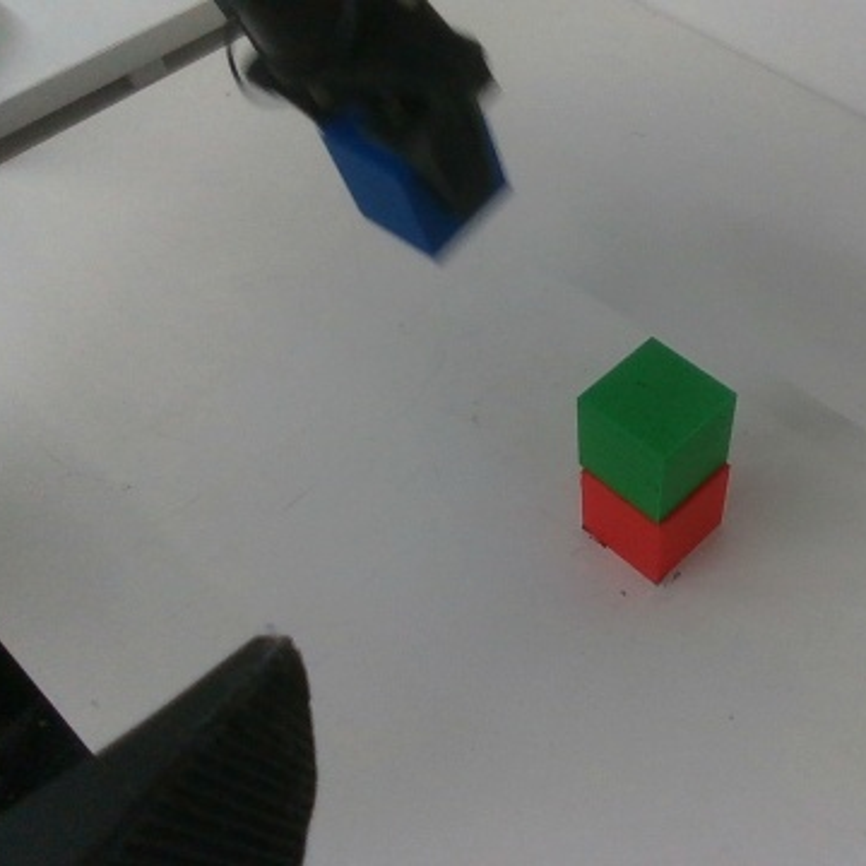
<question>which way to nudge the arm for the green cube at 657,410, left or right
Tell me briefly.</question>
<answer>Confirmed: right.</answer>
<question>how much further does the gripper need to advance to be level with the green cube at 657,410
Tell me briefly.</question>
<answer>That'd be 333 millimeters.</answer>
